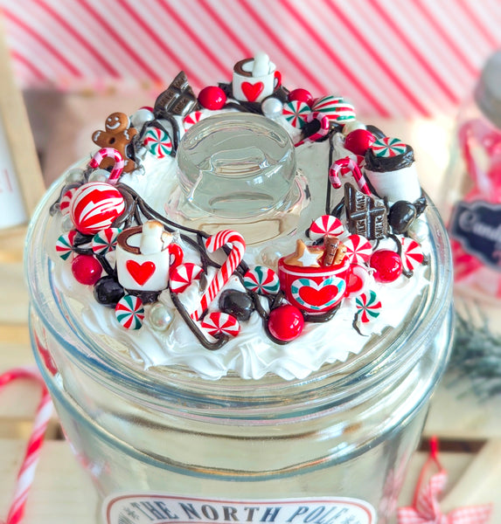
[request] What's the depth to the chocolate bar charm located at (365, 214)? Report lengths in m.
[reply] 0.356
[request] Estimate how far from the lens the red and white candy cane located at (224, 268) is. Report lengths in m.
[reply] 0.342
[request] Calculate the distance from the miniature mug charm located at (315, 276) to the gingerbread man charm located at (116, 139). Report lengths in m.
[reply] 0.098
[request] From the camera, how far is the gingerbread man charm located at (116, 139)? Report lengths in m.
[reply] 0.389
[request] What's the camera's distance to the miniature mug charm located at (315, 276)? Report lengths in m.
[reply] 0.339
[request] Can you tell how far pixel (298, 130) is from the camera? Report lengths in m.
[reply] 0.409
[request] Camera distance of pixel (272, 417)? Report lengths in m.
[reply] 0.356
